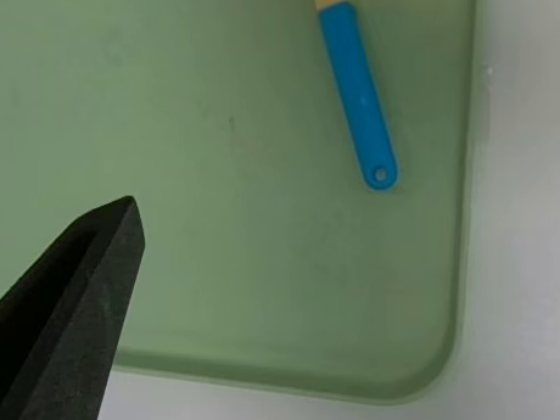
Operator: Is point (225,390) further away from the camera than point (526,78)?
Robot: Yes.
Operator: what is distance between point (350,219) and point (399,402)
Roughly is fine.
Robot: About 8 cm.
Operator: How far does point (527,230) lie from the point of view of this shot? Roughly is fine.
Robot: About 32 cm.
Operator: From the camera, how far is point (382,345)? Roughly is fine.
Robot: About 34 cm.
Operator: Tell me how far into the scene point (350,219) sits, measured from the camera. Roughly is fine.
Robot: About 34 cm.
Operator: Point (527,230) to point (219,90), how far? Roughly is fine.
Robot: About 15 cm.
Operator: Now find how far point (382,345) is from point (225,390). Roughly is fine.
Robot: About 8 cm.
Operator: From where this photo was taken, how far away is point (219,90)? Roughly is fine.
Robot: About 36 cm.
